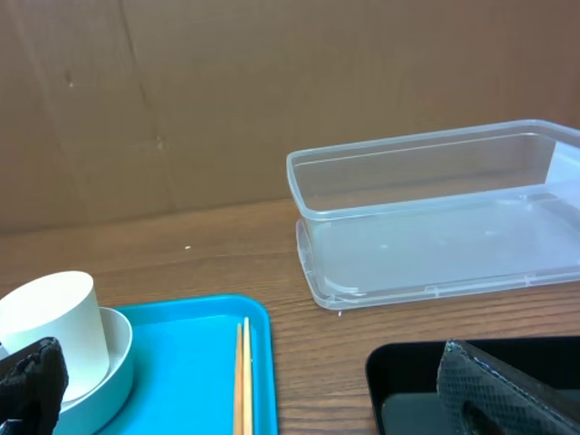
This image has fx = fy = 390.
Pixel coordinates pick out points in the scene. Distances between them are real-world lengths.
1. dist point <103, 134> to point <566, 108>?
roughly 68.4 centimeters
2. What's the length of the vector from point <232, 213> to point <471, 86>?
roughly 39.2 centimeters
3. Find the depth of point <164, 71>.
roughly 53.3 centimeters
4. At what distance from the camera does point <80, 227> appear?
roughly 62.2 centimeters
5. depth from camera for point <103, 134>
roughly 56.5 centimeters
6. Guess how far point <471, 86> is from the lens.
roughly 58.2 centimeters
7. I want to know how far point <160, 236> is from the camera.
roughly 56.5 centimeters
